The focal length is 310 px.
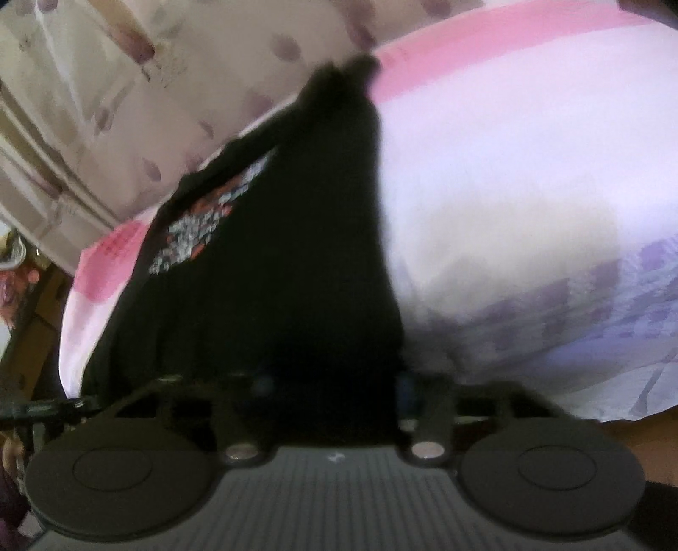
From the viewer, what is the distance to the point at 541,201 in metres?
0.109

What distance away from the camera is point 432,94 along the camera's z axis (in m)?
0.226

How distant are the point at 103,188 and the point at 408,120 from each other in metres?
0.898

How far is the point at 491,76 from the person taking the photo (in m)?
0.192

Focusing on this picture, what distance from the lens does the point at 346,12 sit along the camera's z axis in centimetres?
43.5

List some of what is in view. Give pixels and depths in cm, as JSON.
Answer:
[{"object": "patterned beige curtain", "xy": [127, 106], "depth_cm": 57.8}]

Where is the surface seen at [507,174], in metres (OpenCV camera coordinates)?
(0.081, -0.050, 0.127)

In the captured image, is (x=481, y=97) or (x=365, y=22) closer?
(x=481, y=97)

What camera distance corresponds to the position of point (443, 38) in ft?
1.124

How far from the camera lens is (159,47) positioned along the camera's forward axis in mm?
450

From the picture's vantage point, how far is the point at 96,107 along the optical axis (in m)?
0.558

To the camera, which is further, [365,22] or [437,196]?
[365,22]

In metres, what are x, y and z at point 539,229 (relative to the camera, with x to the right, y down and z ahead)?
(0.082, -0.021, 0.107)

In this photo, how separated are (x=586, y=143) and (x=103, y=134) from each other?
3.218 feet

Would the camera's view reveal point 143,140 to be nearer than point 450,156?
No

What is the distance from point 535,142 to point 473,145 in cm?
3.7

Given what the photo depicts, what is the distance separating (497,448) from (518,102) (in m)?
0.195

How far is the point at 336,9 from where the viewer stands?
431 millimetres
